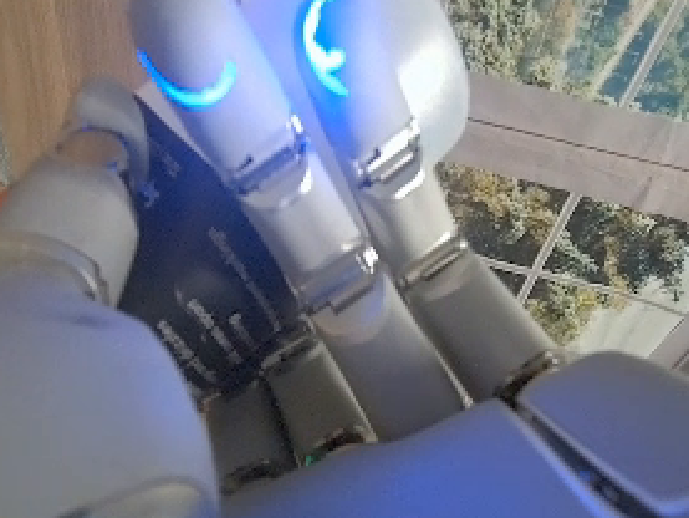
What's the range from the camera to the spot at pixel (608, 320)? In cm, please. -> 75 cm
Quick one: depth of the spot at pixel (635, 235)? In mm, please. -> 660 mm
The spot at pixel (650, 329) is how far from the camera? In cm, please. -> 74 cm
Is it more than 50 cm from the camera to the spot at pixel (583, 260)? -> yes
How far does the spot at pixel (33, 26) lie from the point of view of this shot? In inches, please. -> 16 in
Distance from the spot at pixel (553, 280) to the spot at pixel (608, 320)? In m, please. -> 0.10 m
